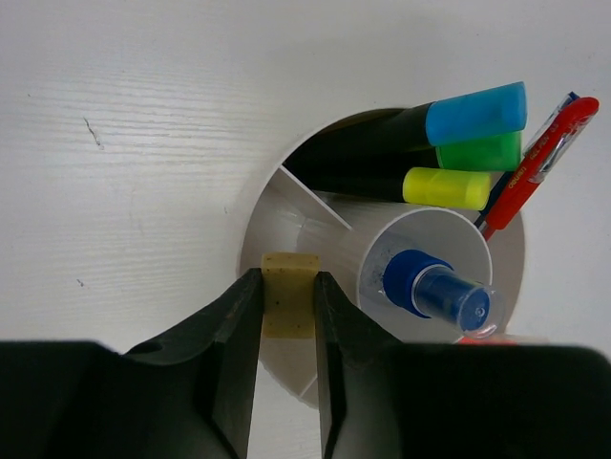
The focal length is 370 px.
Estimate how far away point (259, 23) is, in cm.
23.2
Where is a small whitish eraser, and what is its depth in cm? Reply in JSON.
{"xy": [289, 273], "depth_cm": 13.8}
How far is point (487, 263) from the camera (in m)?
0.158
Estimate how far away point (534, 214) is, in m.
0.304
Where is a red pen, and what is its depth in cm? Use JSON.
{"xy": [571, 120], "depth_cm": 13.6}
